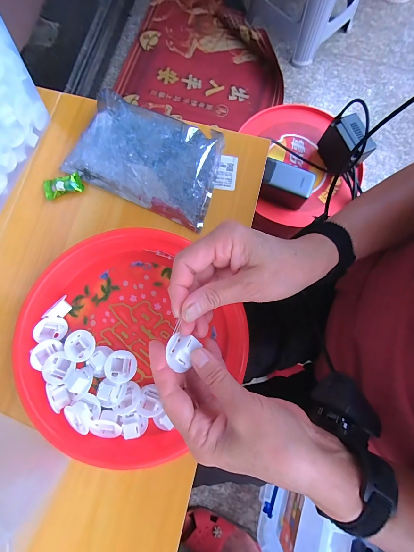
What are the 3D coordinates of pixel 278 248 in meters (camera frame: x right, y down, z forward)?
(0.056, -0.022, 0.211)

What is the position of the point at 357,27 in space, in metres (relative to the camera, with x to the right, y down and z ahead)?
(0.578, -0.956, 1.038)

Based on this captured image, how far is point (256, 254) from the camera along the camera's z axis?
0.203 meters

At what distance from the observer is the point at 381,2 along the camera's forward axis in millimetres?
1067

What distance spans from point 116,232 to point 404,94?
4.030ft

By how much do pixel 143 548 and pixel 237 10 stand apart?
153.2 centimetres

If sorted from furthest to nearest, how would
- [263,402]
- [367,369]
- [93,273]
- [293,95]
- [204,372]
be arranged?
[293,95]
[93,273]
[367,369]
[204,372]
[263,402]

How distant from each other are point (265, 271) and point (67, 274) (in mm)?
231

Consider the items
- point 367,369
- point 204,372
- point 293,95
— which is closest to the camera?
point 204,372

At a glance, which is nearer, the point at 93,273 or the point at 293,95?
the point at 93,273

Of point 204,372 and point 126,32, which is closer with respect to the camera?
point 204,372

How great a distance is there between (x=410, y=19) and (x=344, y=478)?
5.225ft

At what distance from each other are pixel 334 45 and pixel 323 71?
0.423ft

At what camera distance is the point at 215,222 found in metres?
0.424

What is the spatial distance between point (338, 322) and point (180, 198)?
0.791 feet

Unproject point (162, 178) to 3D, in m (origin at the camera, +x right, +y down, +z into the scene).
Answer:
(-0.052, -0.115, 0.319)

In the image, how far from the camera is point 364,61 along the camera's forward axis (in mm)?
1007

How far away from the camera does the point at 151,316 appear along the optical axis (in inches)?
12.24

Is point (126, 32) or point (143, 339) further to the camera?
point (126, 32)

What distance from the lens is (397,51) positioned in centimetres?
102.3

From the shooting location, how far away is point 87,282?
31.8 centimetres

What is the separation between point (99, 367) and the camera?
287mm

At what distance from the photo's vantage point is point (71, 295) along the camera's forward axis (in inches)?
12.31
